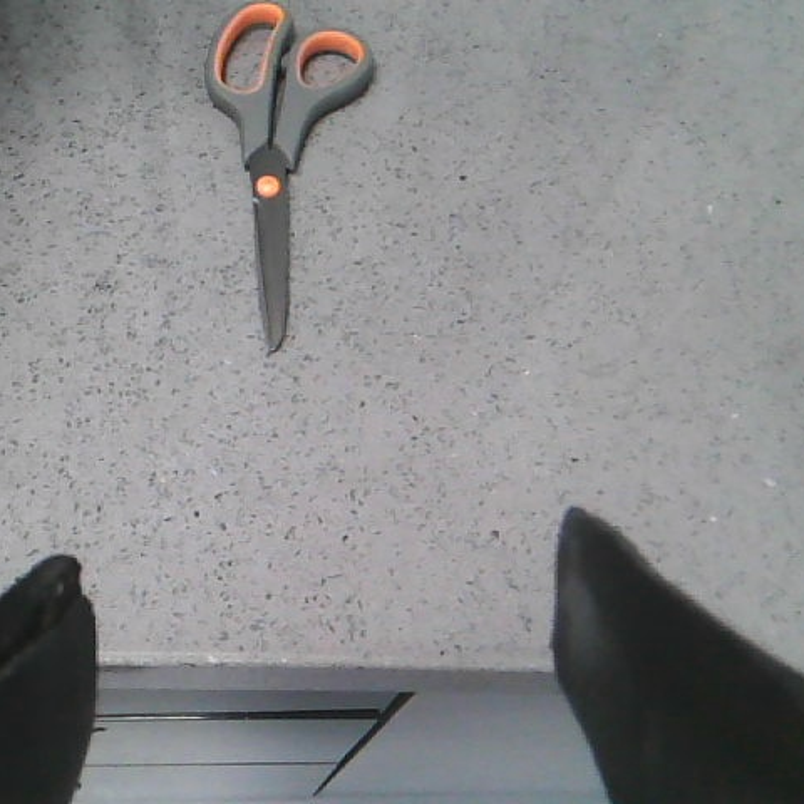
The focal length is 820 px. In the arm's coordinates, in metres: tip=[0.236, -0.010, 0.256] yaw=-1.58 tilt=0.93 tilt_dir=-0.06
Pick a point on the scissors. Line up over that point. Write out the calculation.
Scissors: pixel (272, 126)
Spot straight below the gripper: (302, 767)
Offset right in the picture ≈ -0.013 m
Offset up in the picture ≈ 0.264 m
Picture right, in the arm's axes = (cos(yaw), sin(yaw)) = (cos(-1.58), sin(-1.58)) = (-0.009, -1.000)
Picture up, in the arm's axes = (-sin(yaw), cos(yaw)) = (1.000, -0.009)
Move = offset right × picture right + offset up × picture up = -0.013 × (-0.009, -1.000) + 0.264 × (1.000, -0.009) = (0.264, 0.011) m
Target = tip + move = (0.236, -0.010) + (0.264, 0.011) = (0.500, 0.001) m
Distance to move = √(0.264² + 0.011²) = 0.264 m
Already lined up (within 0.02 m)? 0.264 ≥ 0.02, so no
